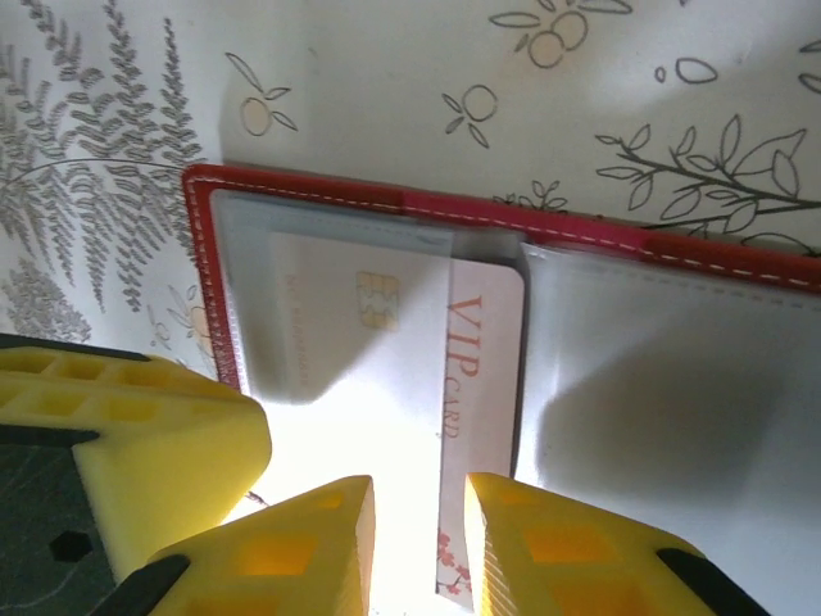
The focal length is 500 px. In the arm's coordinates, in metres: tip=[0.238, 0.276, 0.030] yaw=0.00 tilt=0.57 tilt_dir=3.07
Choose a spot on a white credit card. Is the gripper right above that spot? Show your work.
White credit card: at (481, 374)
Spot straight below the gripper: (455, 456)
Offset right in the image ≈ 0.005 m
Offset up in the image ≈ 0.021 m
Image right, in the arm's axes = (cos(yaw), sin(yaw)) = (cos(0.00), sin(0.00)) = (1.000, 0.000)
Image up, in the arm's axes = (-sin(yaw), cos(yaw)) = (0.000, 1.000)
Move = offset right · image right + offset up · image up = 0.005 · (1.000, 0.000) + 0.021 · (0.000, 1.000) = (0.005, 0.021) m
Target = tip + move = (0.238, 0.276) + (0.005, 0.021) = (0.243, 0.297) m
Distance to move = √(0.005² + 0.021²) = 0.022 m
Lined up (within 0.02 m)? 0.022 ≥ 0.02, so no
